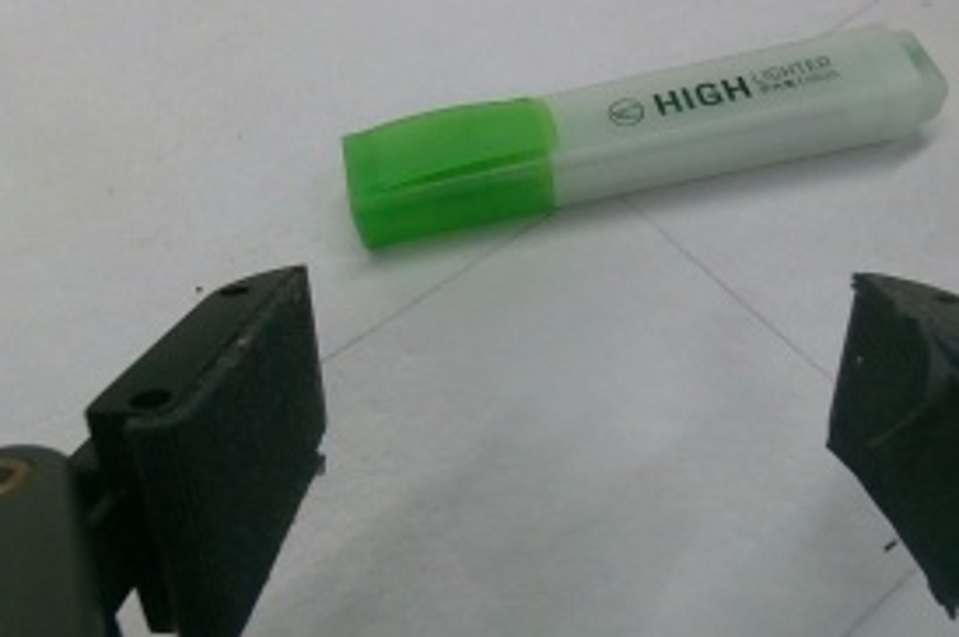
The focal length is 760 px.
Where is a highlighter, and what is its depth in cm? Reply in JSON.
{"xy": [484, 162], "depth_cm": 14.3}
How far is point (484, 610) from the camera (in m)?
0.12
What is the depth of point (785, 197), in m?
0.15
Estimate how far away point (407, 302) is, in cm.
14.7
